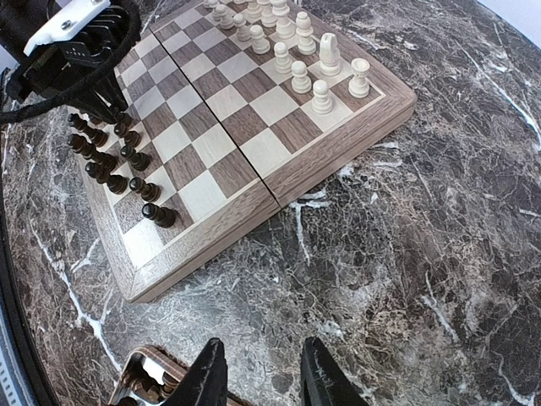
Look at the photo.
please estimate depth for the spot at (299, 163)
=> 20.4 centimeters.
How distant is the spot at (272, 187) from the spot at (418, 129)?
=> 13.7 centimeters.
Depth of the spot at (272, 187) from the viewer?
=> 20.2 centimeters.
What depth does the camera see the spot at (281, 250) at?
=> 21.5 centimeters.
The spot at (209, 236) is how far from the spot at (423, 93)?
=> 22.6 centimeters.
What distance separates the spot at (209, 236) from the camera?
=> 20.3 centimeters.
Camera-to-spot at (371, 113) range?
=> 20.4 centimeters.
